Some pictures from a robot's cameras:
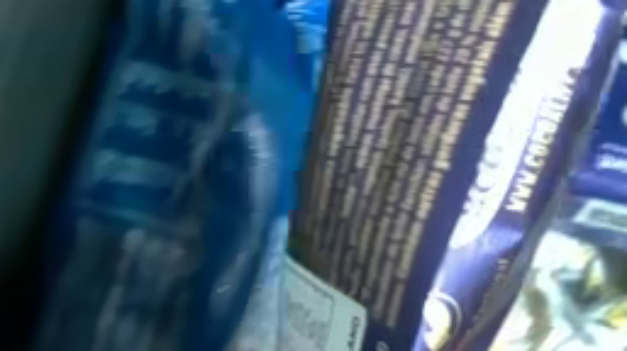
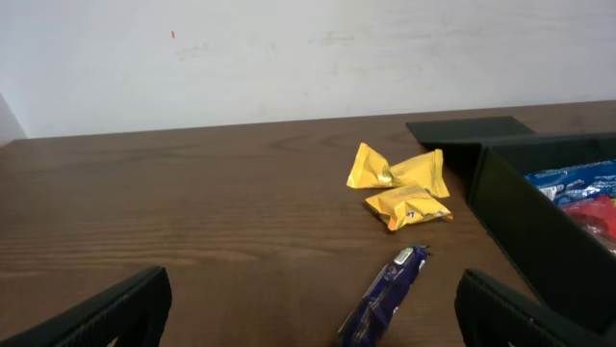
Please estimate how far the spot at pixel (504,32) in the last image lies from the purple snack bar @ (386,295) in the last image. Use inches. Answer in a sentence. The direct distance between the spot at pixel (504,32) in the last image and the purple snack bar @ (386,295) in the last image works out to 21.4 inches.
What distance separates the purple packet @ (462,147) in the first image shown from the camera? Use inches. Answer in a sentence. The depth of the purple packet @ (462,147) in the first image shown is 2.6 inches.
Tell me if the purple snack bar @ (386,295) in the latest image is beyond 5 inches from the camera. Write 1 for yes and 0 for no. 1
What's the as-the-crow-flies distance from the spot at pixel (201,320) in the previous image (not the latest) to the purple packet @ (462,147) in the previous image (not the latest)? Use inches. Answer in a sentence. The spot at pixel (201,320) in the previous image (not the latest) and the purple packet @ (462,147) in the previous image (not the latest) are 2.5 inches apart.
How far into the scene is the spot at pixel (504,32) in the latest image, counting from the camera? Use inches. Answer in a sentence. Looking through the camera, the spot at pixel (504,32) in the latest image is about 21.7 inches away.
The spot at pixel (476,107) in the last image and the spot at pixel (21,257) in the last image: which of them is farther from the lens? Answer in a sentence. Seen from the camera, of the spot at pixel (476,107) in the last image and the spot at pixel (21,257) in the last image the further one is the spot at pixel (476,107) in the last image.
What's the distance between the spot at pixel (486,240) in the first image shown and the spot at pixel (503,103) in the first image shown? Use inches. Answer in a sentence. The real-world distance between the spot at pixel (486,240) in the first image shown and the spot at pixel (503,103) in the first image shown is approximately 0.5 inches.
